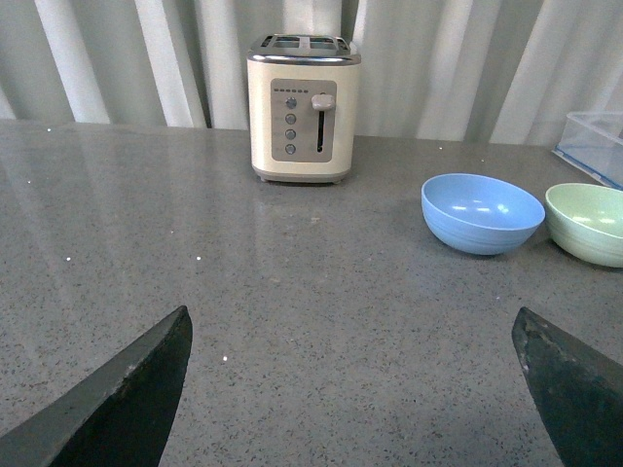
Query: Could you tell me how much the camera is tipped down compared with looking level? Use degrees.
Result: 31 degrees
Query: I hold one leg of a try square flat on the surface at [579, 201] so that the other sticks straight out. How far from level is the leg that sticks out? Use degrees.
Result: 31 degrees
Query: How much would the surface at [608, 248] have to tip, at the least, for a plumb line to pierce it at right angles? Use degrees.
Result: 73 degrees
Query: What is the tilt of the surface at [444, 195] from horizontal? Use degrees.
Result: 70 degrees
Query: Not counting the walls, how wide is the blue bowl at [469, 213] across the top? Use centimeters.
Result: 12.7 centimeters
